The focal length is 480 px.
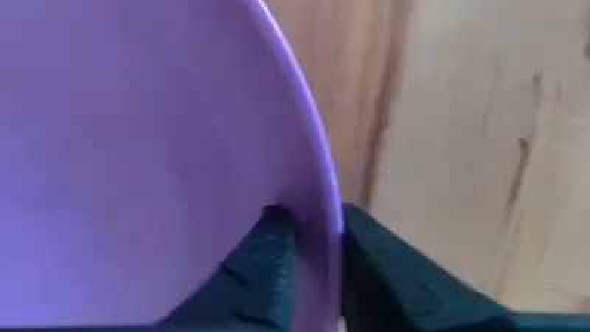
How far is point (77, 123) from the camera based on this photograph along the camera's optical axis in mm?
114

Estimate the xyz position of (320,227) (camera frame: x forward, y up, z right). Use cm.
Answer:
(9.3, -1.2, 0.5)

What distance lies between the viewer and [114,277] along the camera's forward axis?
0.125m

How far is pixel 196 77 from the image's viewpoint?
106 mm

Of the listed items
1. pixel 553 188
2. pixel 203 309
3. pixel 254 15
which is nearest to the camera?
pixel 203 309

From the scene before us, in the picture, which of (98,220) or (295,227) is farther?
(98,220)

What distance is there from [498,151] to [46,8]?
10.9cm

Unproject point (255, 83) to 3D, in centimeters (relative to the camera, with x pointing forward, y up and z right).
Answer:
(9.9, 1.7, -0.8)

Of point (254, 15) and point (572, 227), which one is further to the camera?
point (572, 227)

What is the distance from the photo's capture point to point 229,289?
0.067 metres

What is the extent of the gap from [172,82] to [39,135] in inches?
1.49

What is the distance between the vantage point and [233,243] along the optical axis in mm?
115

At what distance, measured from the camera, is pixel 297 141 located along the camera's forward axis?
0.304 feet

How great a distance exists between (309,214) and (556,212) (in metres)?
0.064

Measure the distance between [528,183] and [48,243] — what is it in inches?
4.77

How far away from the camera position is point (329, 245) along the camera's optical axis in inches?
3.63

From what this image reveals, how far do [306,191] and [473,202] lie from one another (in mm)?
47

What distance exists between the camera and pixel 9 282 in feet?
0.414

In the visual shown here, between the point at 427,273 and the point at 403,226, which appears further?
the point at 403,226

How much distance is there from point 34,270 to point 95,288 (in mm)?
17

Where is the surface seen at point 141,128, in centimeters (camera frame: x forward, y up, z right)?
(11.4, 0.9, -3.7)

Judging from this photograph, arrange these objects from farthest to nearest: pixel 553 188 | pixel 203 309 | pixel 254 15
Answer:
1. pixel 553 188
2. pixel 254 15
3. pixel 203 309

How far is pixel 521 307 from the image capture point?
0.126 m
